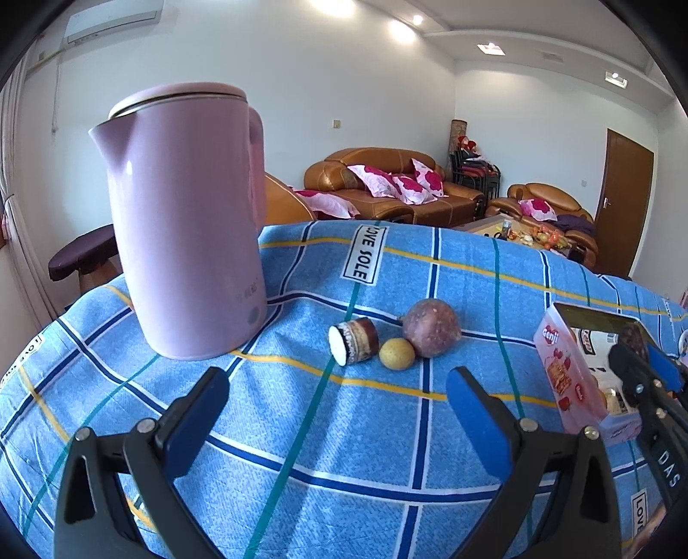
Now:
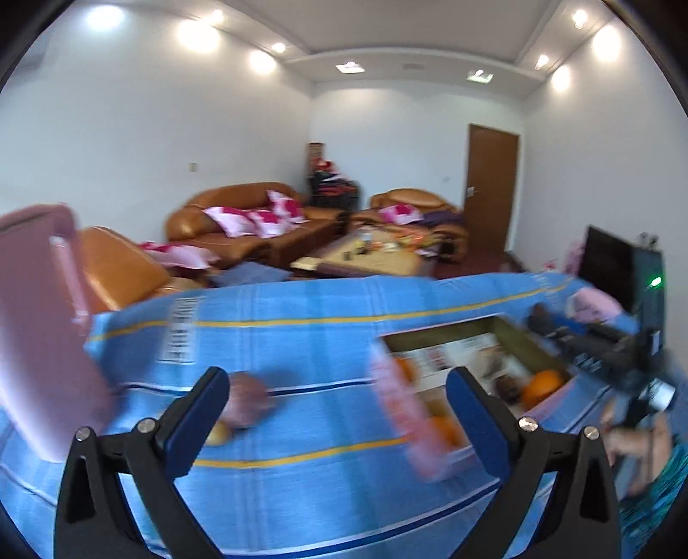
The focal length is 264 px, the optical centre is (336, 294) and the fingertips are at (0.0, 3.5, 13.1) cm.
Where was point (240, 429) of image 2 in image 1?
[422, 357]
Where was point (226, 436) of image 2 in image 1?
[410, 362]
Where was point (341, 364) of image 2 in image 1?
[513, 322]
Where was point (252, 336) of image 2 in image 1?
[437, 273]
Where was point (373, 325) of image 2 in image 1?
[542, 294]
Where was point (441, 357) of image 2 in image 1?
[589, 343]
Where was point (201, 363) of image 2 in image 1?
[385, 287]
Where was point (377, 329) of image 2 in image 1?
[545, 299]
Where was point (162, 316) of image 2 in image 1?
[346, 236]
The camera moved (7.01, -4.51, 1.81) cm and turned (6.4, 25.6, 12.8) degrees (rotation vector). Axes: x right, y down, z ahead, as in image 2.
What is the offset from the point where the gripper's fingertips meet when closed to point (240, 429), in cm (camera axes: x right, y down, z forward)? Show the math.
In image 1: (422, 357)
Lens distortion: too large to triangulate
Depth: about 19.4 cm
Right of the camera: about -8.2 cm
Down from the camera: about 11.6 cm
Offset = (right, down, depth) - fingertips = (-8.2, 11.6, 19.4) - (0.0, 3.5, 13.1) = (-8.2, 8.1, 6.3) cm
Would the fingertips close on that exact spot? no
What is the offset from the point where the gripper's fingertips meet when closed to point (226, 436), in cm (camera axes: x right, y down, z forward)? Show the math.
In image 1: (410, 362)
Lens distortion: too large to triangulate
Depth: about 17.4 cm
Right of the camera: about -8.7 cm
Down from the camera: about 11.3 cm
Offset = (right, down, depth) - fingertips = (-8.7, 11.3, 17.4) - (0.0, 3.5, 13.1) = (-8.7, 7.8, 4.3) cm
Would the fingertips close on that exact spot? no
